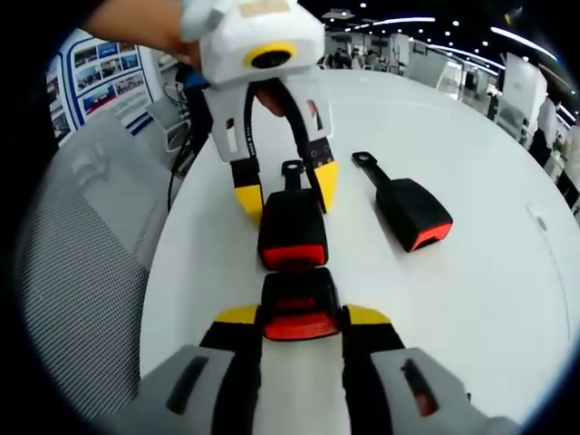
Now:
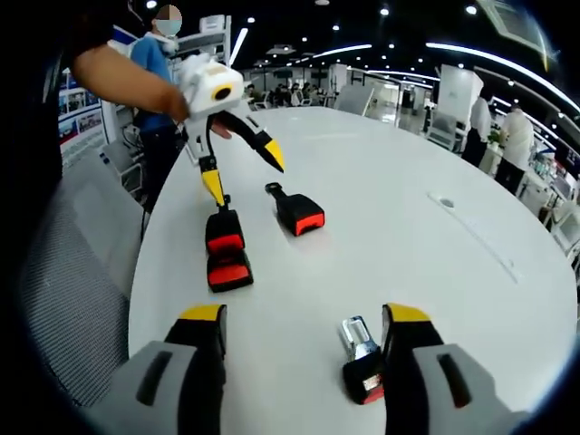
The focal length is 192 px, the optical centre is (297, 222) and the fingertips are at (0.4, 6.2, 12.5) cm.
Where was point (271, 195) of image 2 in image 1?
[363, 171]
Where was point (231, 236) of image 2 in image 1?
[303, 246]
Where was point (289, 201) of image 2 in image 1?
[399, 192]
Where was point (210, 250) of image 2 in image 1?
[268, 264]
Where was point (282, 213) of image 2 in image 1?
[388, 208]
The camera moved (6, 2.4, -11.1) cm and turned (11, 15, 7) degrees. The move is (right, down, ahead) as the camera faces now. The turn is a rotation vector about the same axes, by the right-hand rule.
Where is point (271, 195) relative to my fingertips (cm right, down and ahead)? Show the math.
Match in image 1: (363, 171)
Lens distortion: too large to triangulate
Estimated depth ≈ 35.2 cm
Right of the camera = (x − centre x) × depth ÷ focal length = (271 − 297) × 35.2 ÷ 192 = -4.8 cm
Down from the camera = (y − centre y) × depth ÷ focal length = (195 − 222) × 35.2 ÷ 192 = -5.0 cm
Offset = (right, down, depth) − fingertips = (-4.8, -5.0, 35.2) − (0.4, 6.2, 12.5) = (-5.2, -11.2, 22.7) cm
Between the fingers? no
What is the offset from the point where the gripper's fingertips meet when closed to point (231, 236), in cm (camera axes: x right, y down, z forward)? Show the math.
Match in image 1: (303, 246)
Lens distortion: small
With the camera's turn undone = (303, 246) rotated by (-11, -15, -7) degrees = (257, 288)
Shift in y = 288 − 236 = 52 px
Pixels from centre = 288 − 222 = 66 px
Depth = (focal length × move down − pixels from centre × move ahead) ÷ shift = (192 × 2.4 − 66 × (-11.1)) ÷ 52 = (460.8 − (-732.6)) ÷ 52 = 1193.4 ÷ 52 = 23.0 cm
Right of the camera ≈ -8.2 cm
Down from the camera ≈ 1.7 cm
Offset = (right, down, depth) − fingertips = (-8.2, 1.7, 23.0) − (0.4, 6.2, 12.5) = (-8.6, -4.5, 10.5) cm
Between the fingers? no
